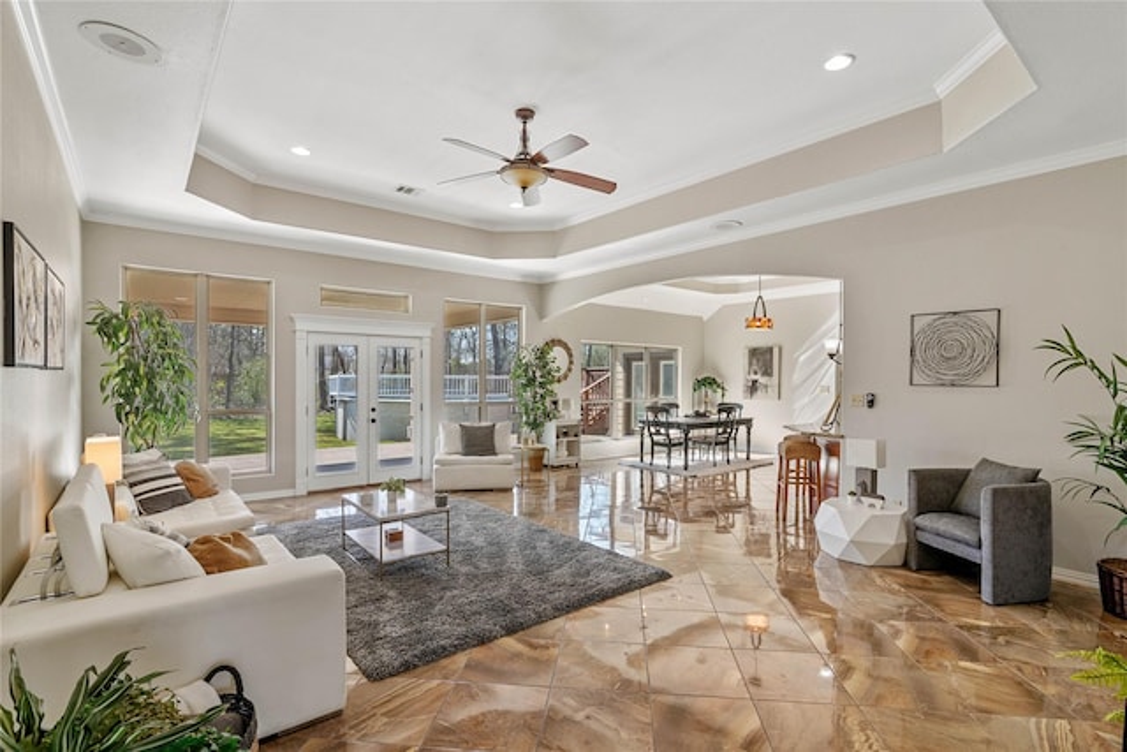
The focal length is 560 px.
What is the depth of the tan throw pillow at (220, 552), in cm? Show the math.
Endpoints: (193, 557), (256, 546)
Physical span ≈ 30.0 cm
Apparent span = sqrt((256 - 193)^2 + (557 - 546)^2) = 64 px
Distance from the camera = focal length * physical span / apparent span = 560 * 30.0 / 64 = 262.5 cm
